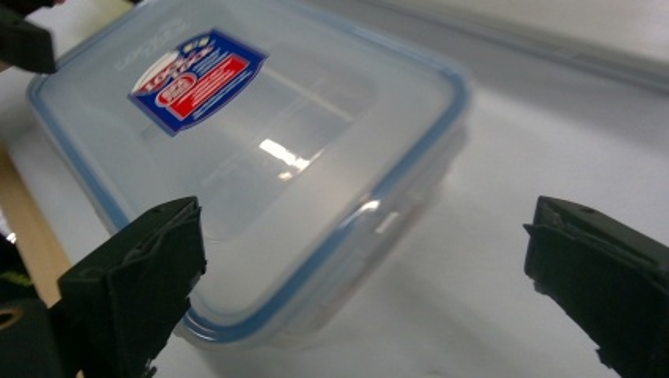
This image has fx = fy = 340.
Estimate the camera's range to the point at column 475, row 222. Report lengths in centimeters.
16 centimeters
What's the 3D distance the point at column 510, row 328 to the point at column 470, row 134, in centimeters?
10 centimeters
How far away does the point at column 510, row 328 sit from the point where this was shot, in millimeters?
136 millimeters
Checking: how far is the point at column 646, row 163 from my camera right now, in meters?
0.16 meters
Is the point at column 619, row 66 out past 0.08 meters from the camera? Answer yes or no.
yes
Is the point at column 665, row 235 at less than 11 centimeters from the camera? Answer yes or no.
no
